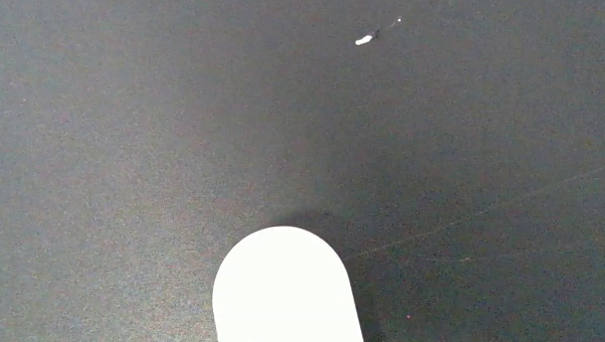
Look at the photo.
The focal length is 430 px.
(1) How far apart, point to point, are the surface at <295, 271> and the surface at <294, 326>?
Solution: 1.5 centimeters
(2) how far away is the surface at <441, 135> from the camera in this shot
Solution: 13.7 centimeters
(3) I want to know how far the surface at <295, 271> is from the camera.
Solution: 12.4 centimeters
(4) Range to the surface at <420, 175>?
Solution: 13.6 centimeters
